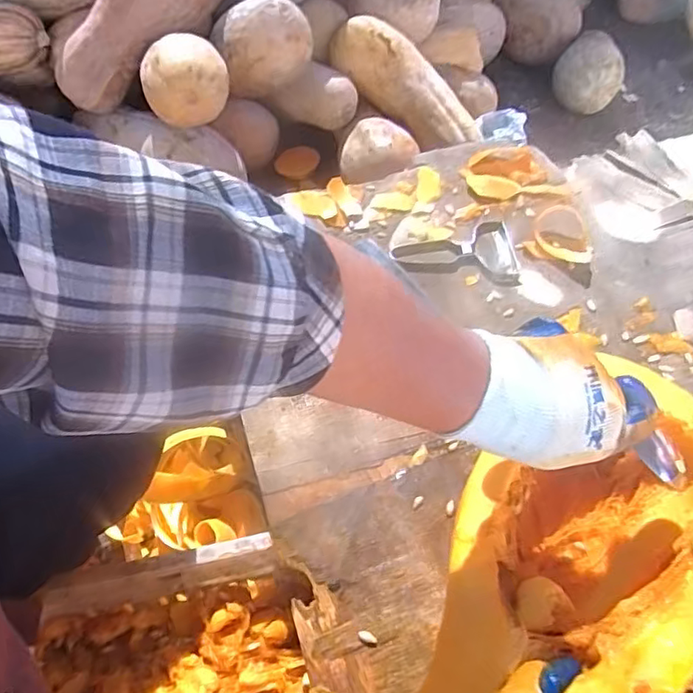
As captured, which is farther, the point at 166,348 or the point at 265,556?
the point at 265,556

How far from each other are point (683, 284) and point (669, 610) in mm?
437

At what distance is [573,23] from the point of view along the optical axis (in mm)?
1546

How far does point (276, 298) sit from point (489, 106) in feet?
4.163

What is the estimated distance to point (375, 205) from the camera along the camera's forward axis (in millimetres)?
799

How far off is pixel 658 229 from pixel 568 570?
1.559ft

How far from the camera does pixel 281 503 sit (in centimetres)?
52.9

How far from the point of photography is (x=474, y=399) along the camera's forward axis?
1.099ft

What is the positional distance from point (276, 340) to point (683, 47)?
1.980 metres

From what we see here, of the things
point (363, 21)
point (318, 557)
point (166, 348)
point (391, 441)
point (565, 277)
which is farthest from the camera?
point (363, 21)

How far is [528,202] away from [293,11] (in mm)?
599

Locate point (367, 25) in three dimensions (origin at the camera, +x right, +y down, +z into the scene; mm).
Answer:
(37, -645, 1232)

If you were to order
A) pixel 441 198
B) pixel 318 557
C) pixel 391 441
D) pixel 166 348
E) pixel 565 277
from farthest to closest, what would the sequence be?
pixel 441 198 > pixel 565 277 > pixel 391 441 > pixel 318 557 > pixel 166 348

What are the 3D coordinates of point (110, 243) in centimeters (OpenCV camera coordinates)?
(-8.3, -3.6, 20.1)

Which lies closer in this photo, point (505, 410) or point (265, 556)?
point (505, 410)

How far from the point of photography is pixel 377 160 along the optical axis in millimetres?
1167

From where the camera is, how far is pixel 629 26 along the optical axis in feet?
6.012

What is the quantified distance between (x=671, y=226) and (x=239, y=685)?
2.324 ft

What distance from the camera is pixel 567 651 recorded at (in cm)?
39.4

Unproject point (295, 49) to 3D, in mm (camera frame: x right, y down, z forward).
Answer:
(-97, -539, 1099)

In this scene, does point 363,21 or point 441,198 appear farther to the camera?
point 363,21

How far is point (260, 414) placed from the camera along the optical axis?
1.899ft

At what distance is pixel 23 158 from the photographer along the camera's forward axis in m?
0.182
